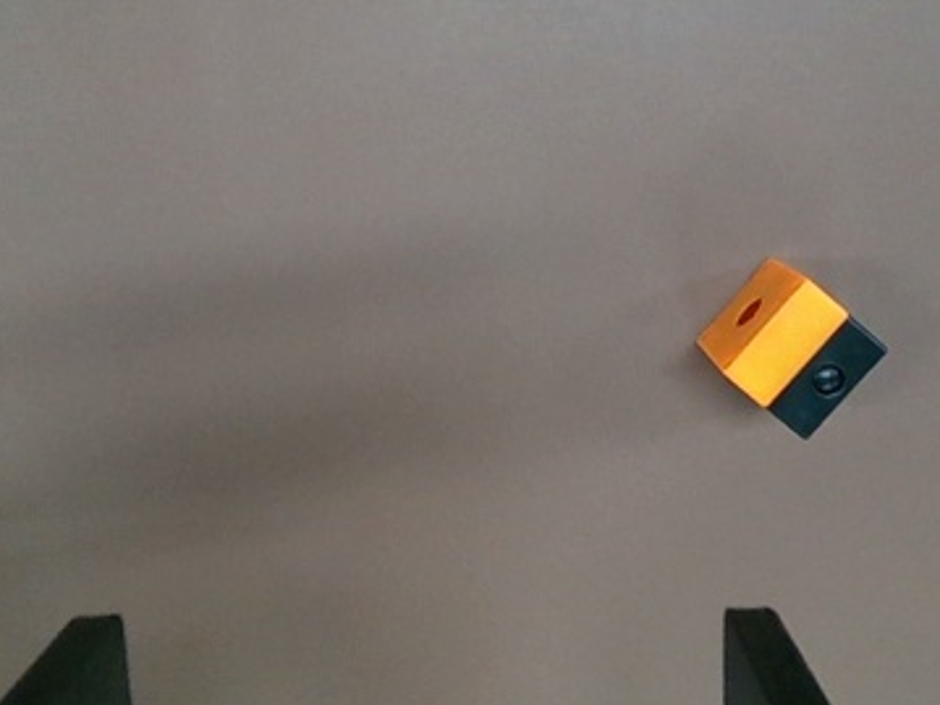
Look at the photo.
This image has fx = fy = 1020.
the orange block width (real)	2.8 in
